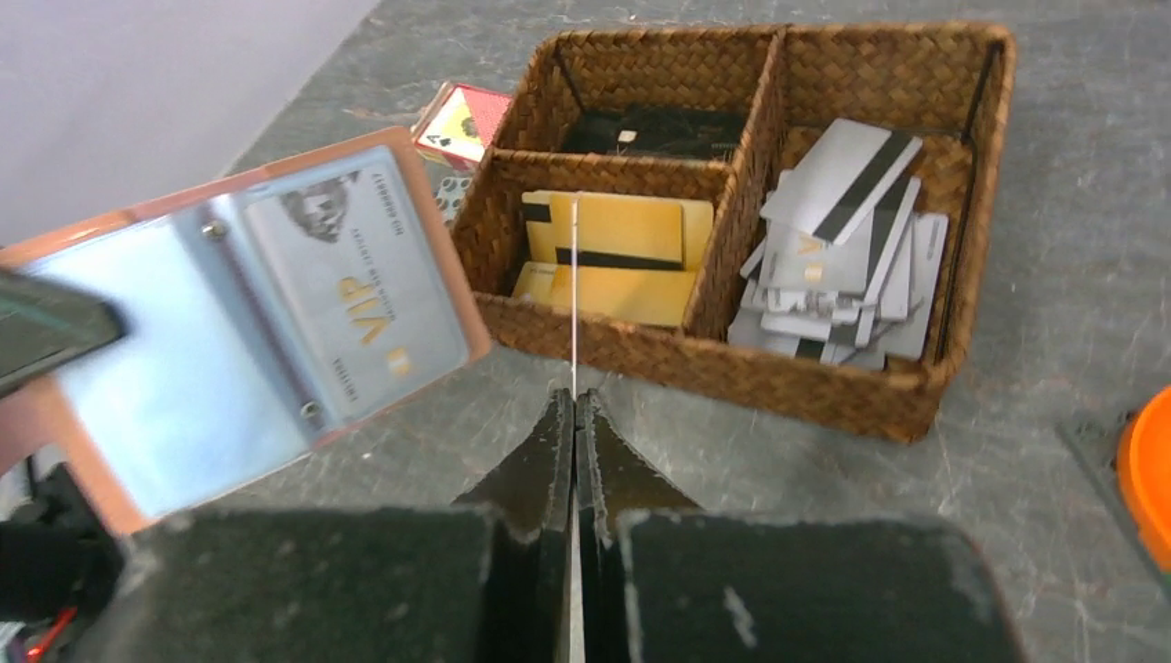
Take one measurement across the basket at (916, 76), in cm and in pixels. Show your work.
Physical span ~ 25.8 cm
Edge pixels: (489, 152), (987, 240)
Span in the image = sqrt((987 - 489)**2 + (240 - 152)**2) = 506 px
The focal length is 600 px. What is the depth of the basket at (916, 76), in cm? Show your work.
Depth = focal length * physical span / span in the image = 600 * 25.8 / 506 = 30.6 cm
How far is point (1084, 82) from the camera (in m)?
0.33
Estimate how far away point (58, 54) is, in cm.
52.2
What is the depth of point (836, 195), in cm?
33.6
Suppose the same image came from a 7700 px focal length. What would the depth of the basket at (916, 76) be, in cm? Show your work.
Depth = focal length * physical span / span in the image = 7700 * 25.8 / 506 = 392.6 cm
